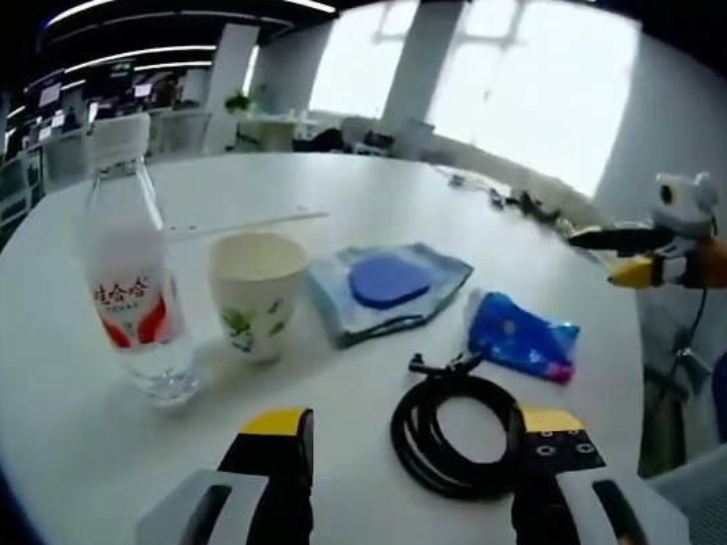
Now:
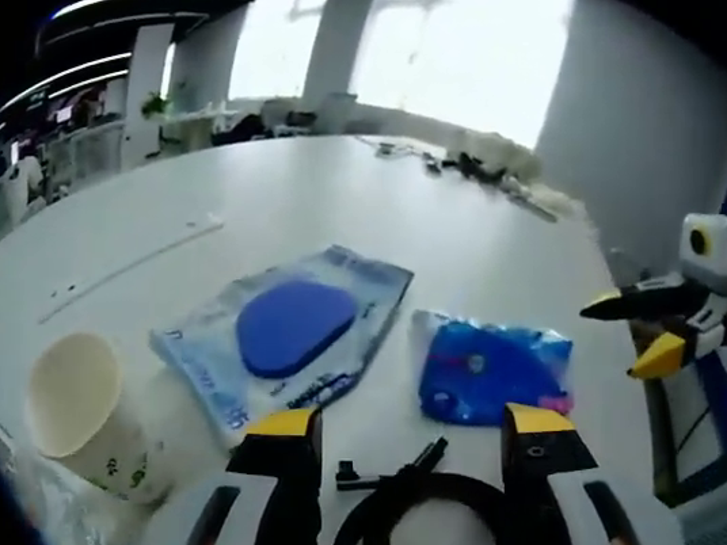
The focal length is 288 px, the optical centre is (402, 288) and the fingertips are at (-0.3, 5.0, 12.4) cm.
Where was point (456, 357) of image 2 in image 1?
[496, 319]
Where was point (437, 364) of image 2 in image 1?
[482, 319]
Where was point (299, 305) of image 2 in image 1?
[394, 271]
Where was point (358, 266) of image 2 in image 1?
[435, 257]
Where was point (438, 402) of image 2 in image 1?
[479, 344]
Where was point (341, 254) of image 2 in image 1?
[423, 248]
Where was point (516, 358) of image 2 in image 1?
[537, 332]
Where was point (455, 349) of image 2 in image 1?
[496, 312]
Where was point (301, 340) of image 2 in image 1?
[394, 290]
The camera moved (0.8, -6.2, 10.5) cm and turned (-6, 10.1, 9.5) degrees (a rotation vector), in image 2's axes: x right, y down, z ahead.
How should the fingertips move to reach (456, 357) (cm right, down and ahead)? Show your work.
Same point in image 1: (496, 319)
Lens distortion: small
Without the rotation = (496, 319) rotated by (6, -10.1, -9.5) degrees = (443, 277)
Parallax in y = 277 - 357 = -80 px
Pixels from centre = 277 - 288 = -11 px
Depth = (focal length * move down - pixels from centre * move ahead) / parallax = (288 * (-6.2) - (-11) * 10.5) / (-80) = (-1785.6 - (-115.5)) / (-80) = -1670.1 / (-80) = 20.9 cm
Right of the camera ≈ 4.1 cm
Down from the camera ≈ 5.1 cm
Offset = (right, down, depth) - fingertips = (4.1, 5.1, 20.9) - (-0.3, 5.0, 12.4) = (4.4, 0.1, 8.5) cm
Is that point where the fingertips would close? no
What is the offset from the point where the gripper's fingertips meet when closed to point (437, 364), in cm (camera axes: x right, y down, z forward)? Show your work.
Same point in image 1: (482, 319)
Lens distortion: small
Without the rotation = (482, 319) rotated by (6, -10.1, -9.5) degrees = (431, 279)
Parallax in y = 279 - 364 = -85 px
Pixels from centre = 279 - 288 = -9 px
Depth = (focal length * move down - pixels from centre * move ahead) / parallax = (288 * (-6.2) - (-9) * 10.5) / (-85) = (-1785.6 - (-94.5)) / (-85) = -1691.1 / (-85) = 19.9 cm
Right of the camera = (x - centre x) * depth / focal length = (437 - 402) * 19.9 / 288 = 2.4 cm
Down from the camera = (y - centre y) * depth / focal length = (364 - 288) * 19.9 / 288 = 5.3 cm
Offset = (right, down, depth) - fingertips = (2.4, 5.3, 19.9) - (-0.3, 5.0, 12.4) = (2.7, 0.3, 7.5) cm
Is that point where the fingertips would close? no
